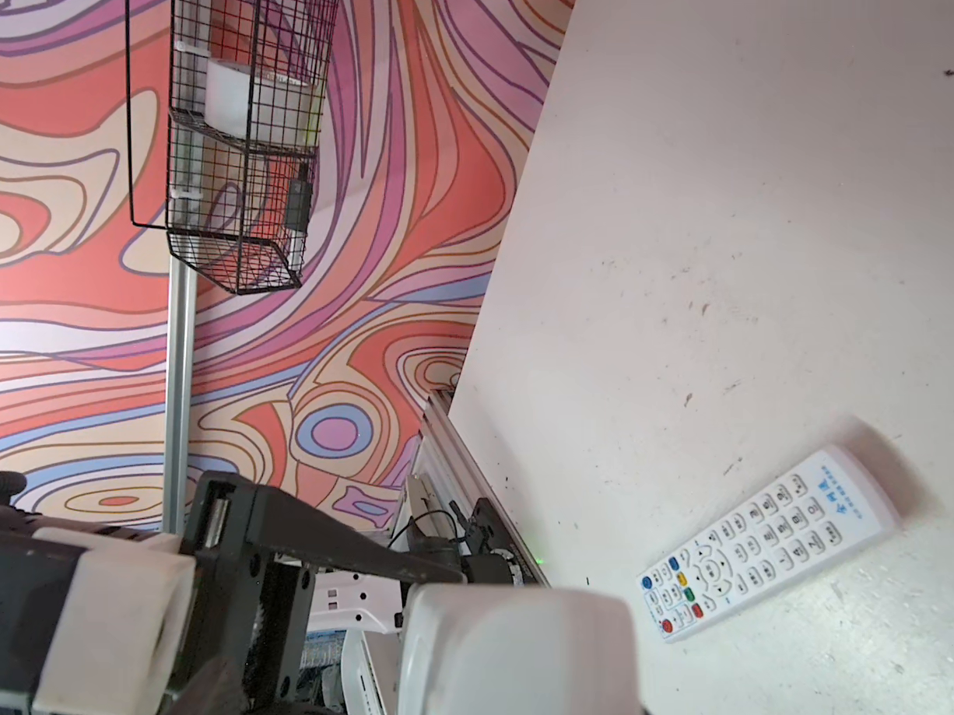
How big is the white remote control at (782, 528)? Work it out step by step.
Physical size ≈ 17.5 cm
Endpoints: (644, 600), (874, 481)
Size in the image = √((874 - 644)² + (600 - 481)²) = 259 px
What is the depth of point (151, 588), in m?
0.12
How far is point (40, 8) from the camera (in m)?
0.47
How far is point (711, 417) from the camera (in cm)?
37.8
